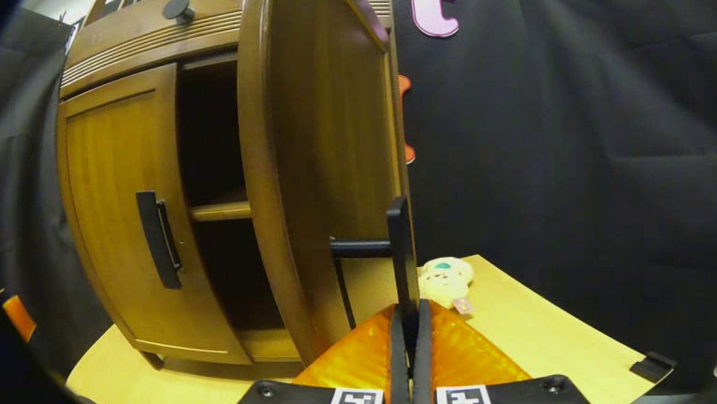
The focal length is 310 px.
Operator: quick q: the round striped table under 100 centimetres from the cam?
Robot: This image doesn't seem to have a round striped table in it.
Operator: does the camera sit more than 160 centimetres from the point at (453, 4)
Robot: No
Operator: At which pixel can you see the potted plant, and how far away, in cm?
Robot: I can't spot any potted plant.
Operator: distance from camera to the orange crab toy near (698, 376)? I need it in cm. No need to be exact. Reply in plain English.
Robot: I can't answer that: there isn't an orange crab toy in the photo.
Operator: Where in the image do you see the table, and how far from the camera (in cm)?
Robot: (545, 338), 49 centimetres
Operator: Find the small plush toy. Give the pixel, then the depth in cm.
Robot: (446, 280), 76 centimetres
